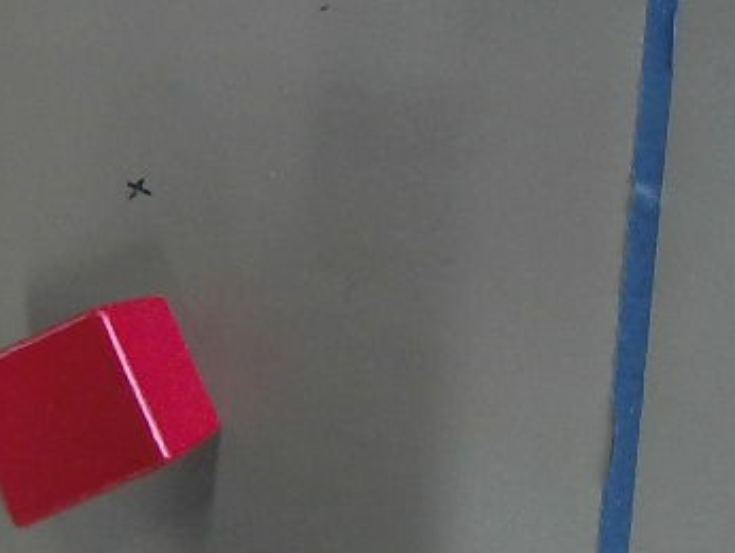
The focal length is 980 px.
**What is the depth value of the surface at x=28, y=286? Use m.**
0.341 m

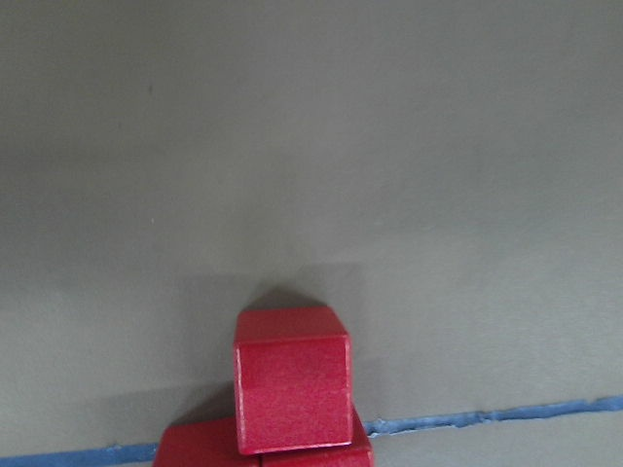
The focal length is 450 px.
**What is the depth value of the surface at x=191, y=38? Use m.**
0.221 m

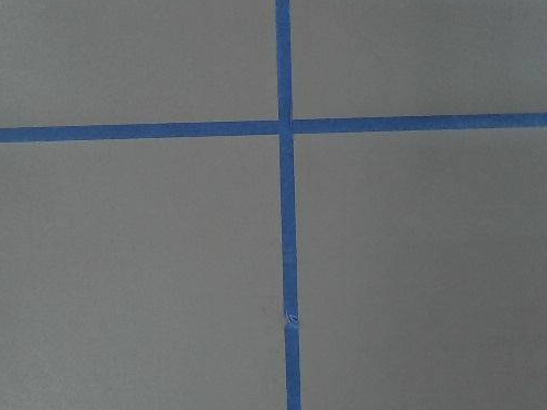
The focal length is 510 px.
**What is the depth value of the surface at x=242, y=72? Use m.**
0.358 m

